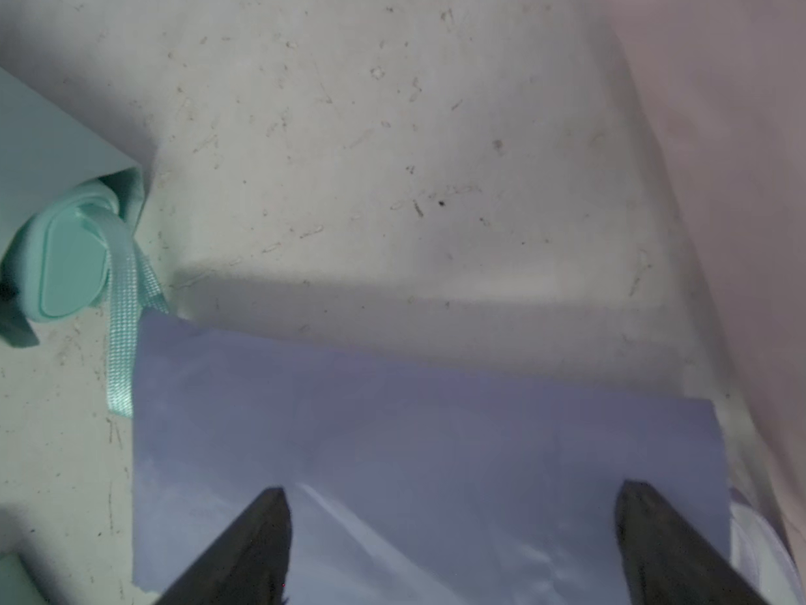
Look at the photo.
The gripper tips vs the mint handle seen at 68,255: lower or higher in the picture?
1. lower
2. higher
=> 1. lower
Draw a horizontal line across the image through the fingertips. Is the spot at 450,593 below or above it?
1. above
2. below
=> 2. below
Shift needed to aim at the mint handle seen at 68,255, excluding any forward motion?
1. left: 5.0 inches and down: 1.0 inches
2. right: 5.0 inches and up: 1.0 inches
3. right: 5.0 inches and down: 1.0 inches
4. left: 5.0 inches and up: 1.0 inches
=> 4. left: 5.0 inches and up: 1.0 inches
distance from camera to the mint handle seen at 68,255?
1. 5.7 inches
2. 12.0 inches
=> 1. 5.7 inches
